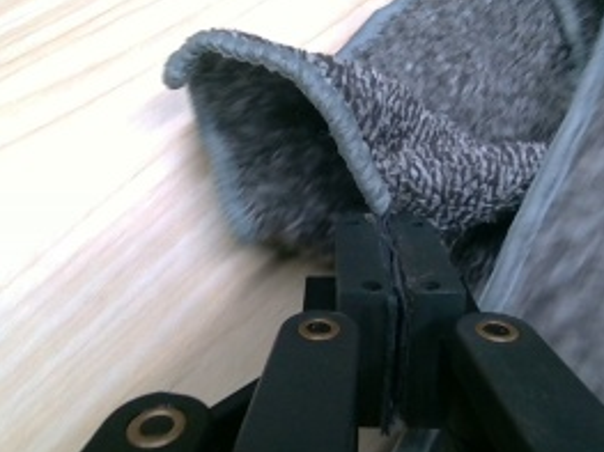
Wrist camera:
Seen from the camera, pixel (448, 306) lies at a depth of 7 cm.
Comparing pixel (315, 375) with pixel (341, 95), the nearer to the camera is pixel (315, 375).
Pixel (24, 320) and pixel (448, 306) sit about 9 cm from each other.
Pixel (168, 223) is more remote from the camera than pixel (377, 359) by 5 cm.
The picture puts pixel (24, 320) at a depth of 11 cm.
The range from the camera to pixel (198, 49) is 10 cm.
The real-world distance between pixel (341, 95) and pixel (168, 223) is approximately 6 cm.
